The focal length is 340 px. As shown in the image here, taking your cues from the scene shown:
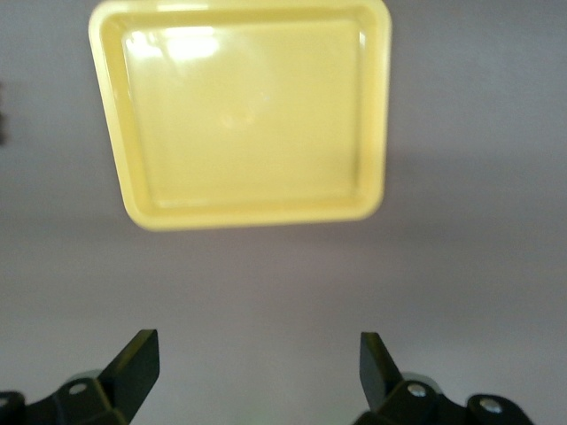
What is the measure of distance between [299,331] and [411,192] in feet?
0.903

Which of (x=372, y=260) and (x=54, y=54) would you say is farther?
(x=372, y=260)

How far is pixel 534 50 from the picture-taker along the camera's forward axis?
16.51 inches

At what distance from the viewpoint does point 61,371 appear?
0.556 m

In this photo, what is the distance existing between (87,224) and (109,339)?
0.195 m

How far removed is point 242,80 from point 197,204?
0.174m

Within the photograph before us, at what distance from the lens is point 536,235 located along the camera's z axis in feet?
1.649

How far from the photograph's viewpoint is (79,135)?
0.435 metres

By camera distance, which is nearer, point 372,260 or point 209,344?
point 372,260

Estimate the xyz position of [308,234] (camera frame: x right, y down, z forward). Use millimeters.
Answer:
(33, 29, 490)

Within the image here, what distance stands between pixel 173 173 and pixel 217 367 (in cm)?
33.0

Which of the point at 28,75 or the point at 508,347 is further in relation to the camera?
the point at 508,347

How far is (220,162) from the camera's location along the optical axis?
453 mm

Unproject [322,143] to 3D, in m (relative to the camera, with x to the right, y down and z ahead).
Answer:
(0.048, -0.092, 0.449)

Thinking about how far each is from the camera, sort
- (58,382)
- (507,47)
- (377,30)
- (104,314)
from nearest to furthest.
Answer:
(377,30)
(507,47)
(104,314)
(58,382)

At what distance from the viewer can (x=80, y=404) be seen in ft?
0.320

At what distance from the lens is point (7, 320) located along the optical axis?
521 mm

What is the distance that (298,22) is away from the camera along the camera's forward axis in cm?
40.0

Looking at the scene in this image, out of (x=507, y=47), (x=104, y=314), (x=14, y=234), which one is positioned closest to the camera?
(x=507, y=47)

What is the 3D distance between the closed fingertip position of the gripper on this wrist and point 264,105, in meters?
0.331

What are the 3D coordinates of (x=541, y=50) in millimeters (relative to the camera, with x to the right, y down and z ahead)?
(315, -202, 419)

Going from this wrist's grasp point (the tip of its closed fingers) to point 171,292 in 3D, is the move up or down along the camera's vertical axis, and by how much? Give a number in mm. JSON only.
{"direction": "down", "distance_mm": 59}

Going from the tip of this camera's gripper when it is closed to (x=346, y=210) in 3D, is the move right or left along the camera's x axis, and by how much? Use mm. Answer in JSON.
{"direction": "right", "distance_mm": 92}

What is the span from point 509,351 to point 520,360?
0.099 ft

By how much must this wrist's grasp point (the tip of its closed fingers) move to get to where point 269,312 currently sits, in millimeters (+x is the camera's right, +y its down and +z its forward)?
(-14, 93, 368)

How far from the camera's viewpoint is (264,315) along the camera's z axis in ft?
1.751

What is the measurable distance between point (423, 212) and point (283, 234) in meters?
0.201
